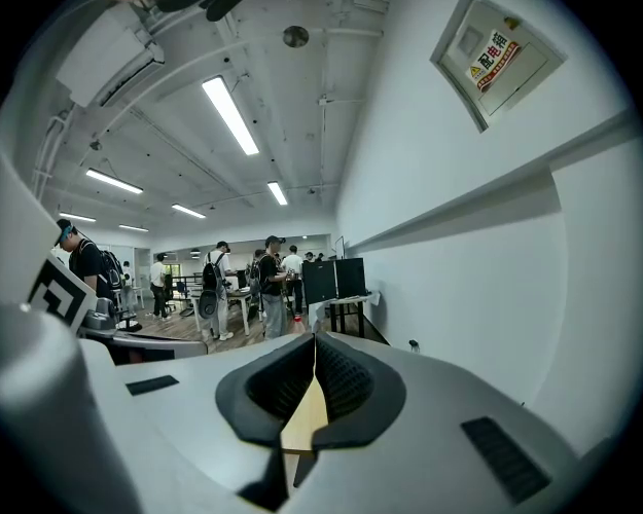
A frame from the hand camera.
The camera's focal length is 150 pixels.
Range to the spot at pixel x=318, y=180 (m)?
3.62 m

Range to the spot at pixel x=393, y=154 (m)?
1.07 m

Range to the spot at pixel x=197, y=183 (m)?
3.17 m

